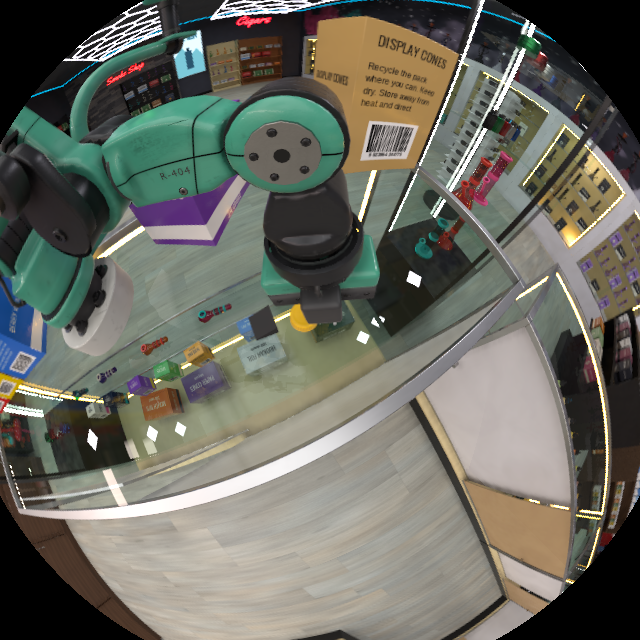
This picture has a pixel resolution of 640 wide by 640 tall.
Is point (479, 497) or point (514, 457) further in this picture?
point (479, 497)

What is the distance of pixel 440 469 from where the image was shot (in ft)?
3.338

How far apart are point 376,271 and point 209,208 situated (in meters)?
0.224

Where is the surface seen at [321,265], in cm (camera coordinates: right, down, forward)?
(0.1, -2.8, 11.2)

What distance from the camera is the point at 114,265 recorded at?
202 millimetres

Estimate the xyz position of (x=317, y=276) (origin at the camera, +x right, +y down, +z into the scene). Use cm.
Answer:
(-0.1, -2.2, 10.9)

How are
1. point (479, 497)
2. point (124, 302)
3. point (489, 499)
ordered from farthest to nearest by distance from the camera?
point (479, 497)
point (489, 499)
point (124, 302)

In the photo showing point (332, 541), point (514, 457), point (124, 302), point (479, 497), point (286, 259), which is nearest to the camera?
point (286, 259)

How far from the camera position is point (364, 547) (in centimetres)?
81.2

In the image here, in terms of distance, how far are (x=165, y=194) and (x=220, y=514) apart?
1.523 m

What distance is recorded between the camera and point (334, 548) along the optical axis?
2.650 ft

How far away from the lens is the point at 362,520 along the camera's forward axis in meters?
0.894

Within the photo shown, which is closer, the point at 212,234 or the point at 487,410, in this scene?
the point at 212,234

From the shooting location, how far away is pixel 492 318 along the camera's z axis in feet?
0.867

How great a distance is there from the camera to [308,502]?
93.0 cm

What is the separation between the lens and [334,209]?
0.081 meters

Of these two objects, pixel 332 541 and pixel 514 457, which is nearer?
pixel 514 457

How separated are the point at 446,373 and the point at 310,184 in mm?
963

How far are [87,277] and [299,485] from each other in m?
1.268

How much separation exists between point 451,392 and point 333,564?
4.272 ft

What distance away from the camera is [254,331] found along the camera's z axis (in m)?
0.228

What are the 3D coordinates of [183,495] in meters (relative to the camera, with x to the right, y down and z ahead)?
(-0.155, 0.199, 0.158)
